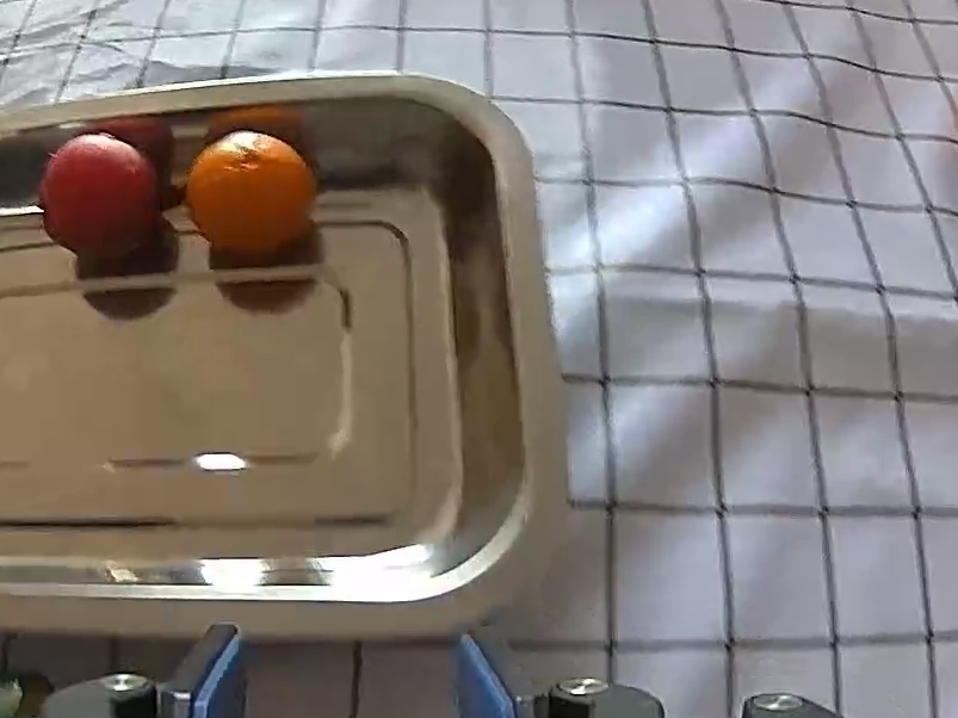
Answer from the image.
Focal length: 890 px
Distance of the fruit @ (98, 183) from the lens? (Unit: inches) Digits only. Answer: 11.0
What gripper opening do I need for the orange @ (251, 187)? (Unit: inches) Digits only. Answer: 1.6
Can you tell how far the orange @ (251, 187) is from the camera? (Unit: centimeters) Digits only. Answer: 27.6
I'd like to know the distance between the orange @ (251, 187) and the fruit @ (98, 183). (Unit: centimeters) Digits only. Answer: 5.3
